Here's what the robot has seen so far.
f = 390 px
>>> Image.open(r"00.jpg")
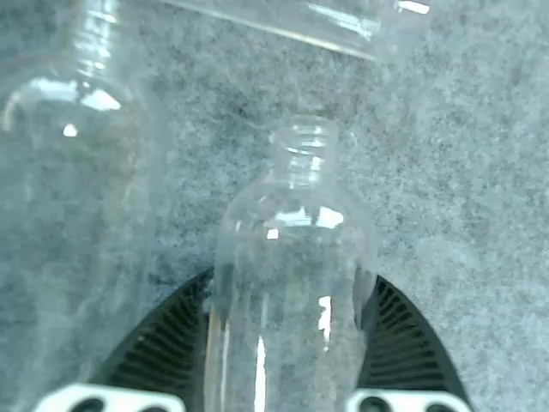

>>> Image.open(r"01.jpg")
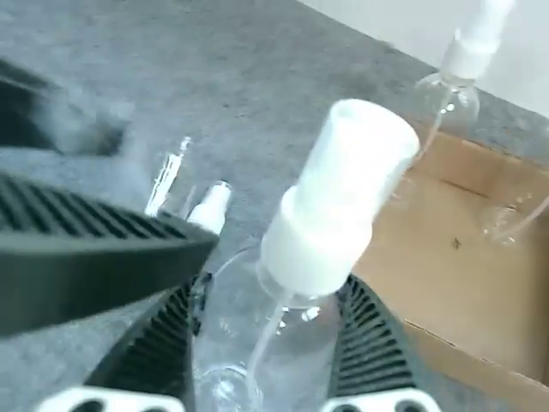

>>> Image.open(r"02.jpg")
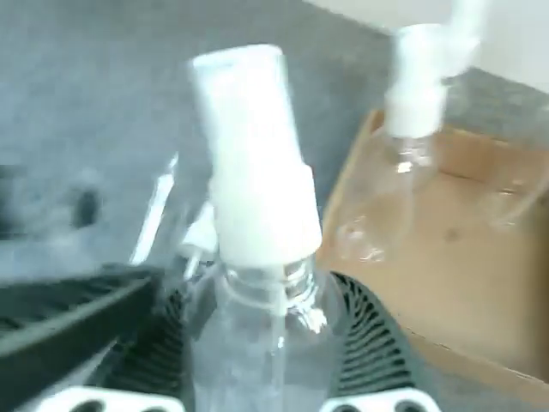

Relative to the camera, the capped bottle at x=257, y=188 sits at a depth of 7.4 cm.
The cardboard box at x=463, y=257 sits 25.8 cm from the camera.
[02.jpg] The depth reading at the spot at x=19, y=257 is 25.7 cm.
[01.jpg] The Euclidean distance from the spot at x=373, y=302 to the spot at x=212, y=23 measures 40.2 cm.
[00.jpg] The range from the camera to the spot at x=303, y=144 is 13.3 cm.
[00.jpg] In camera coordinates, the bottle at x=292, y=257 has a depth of 12.0 cm.
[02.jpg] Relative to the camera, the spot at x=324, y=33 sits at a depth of 41.1 cm.
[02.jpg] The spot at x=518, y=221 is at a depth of 27.4 cm.
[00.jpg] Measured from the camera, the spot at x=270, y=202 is 12.2 cm away.
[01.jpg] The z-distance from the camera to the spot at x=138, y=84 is 34.6 cm.
